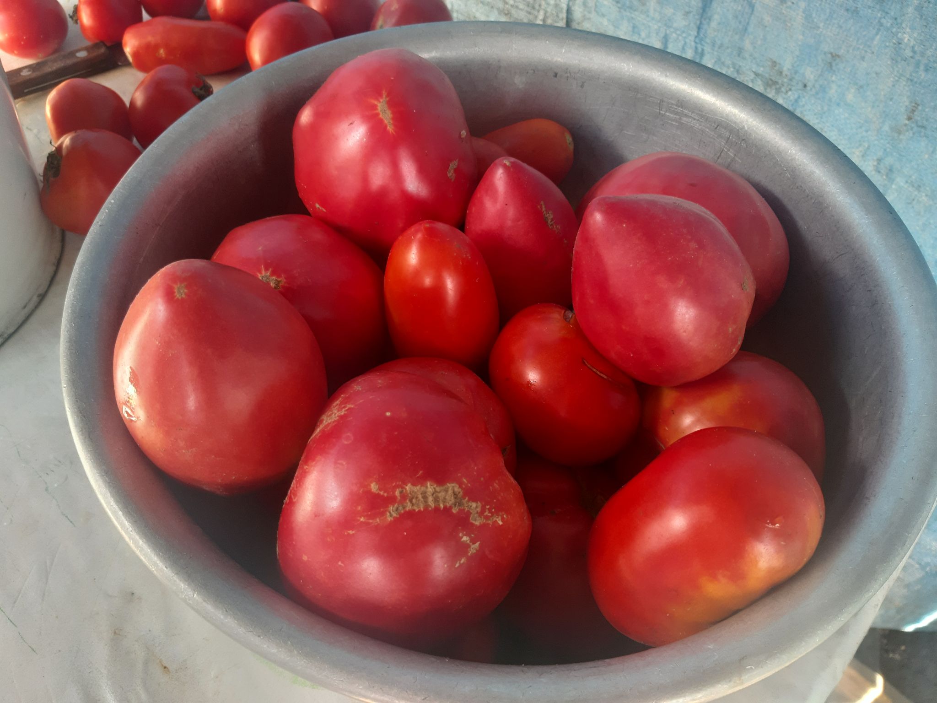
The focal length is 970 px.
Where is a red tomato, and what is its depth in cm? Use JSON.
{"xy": [401, 514], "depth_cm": 35.2}
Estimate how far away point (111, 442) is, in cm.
38.6
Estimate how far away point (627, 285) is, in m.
0.41
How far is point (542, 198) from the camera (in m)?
0.47
